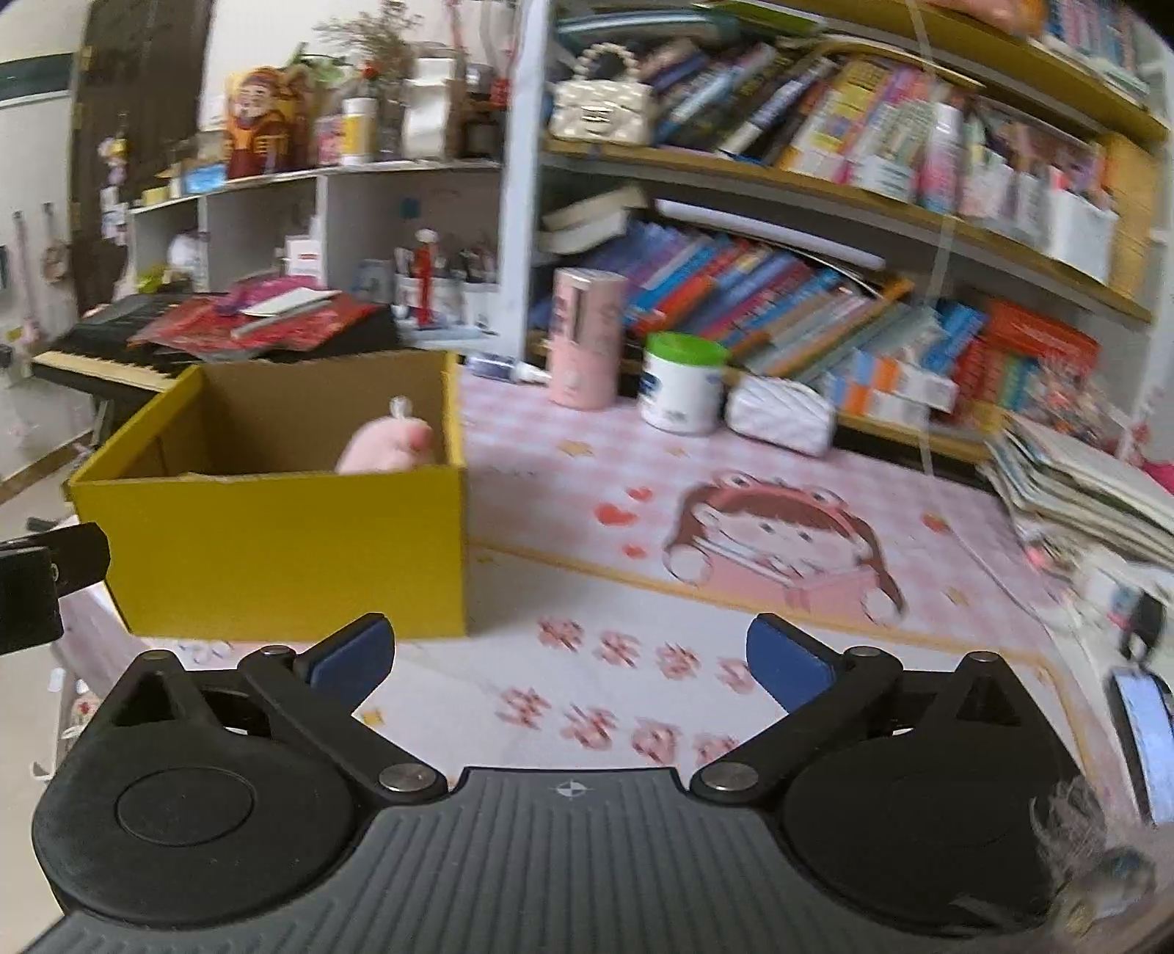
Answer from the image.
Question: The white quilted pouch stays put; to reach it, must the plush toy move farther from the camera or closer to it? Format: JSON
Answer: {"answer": "farther"}

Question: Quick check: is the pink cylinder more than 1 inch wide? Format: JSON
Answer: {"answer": true}

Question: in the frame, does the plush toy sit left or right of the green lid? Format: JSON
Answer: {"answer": "left"}

